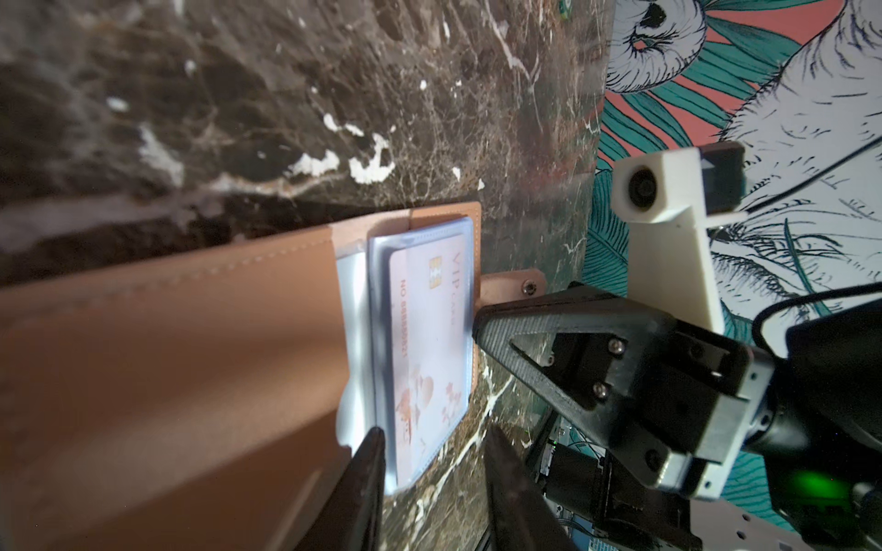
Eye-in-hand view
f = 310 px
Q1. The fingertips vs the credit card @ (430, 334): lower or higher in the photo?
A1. In the photo, the fingertips appear lower than the credit card @ (430, 334).

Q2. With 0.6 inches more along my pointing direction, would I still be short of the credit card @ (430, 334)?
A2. yep

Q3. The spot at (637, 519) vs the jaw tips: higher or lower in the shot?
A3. In the shot, the spot at (637, 519) appears lower than the jaw tips.

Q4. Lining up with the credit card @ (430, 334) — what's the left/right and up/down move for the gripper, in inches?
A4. Needs 0.0 inches right and 0.3 inches up to point at the credit card @ (430, 334).

